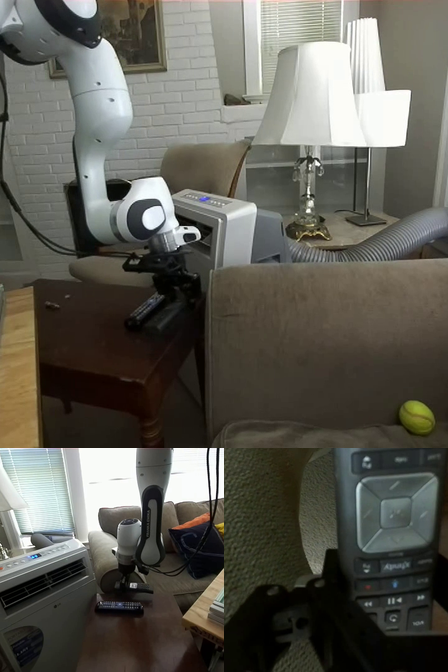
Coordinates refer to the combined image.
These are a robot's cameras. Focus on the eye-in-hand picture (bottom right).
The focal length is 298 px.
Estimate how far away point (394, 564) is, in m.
0.14
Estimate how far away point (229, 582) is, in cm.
14.5
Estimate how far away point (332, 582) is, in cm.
12.6
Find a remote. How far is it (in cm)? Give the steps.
Position in the image: (396, 515)
Edges: (336, 506), (440, 506)
Size in the image = 440 − 336 = 104 px
True size ≈ 4.5 cm
Distance = focal length × true size / size in the image = 298 × 4.5 / 104 = 12.9 cm
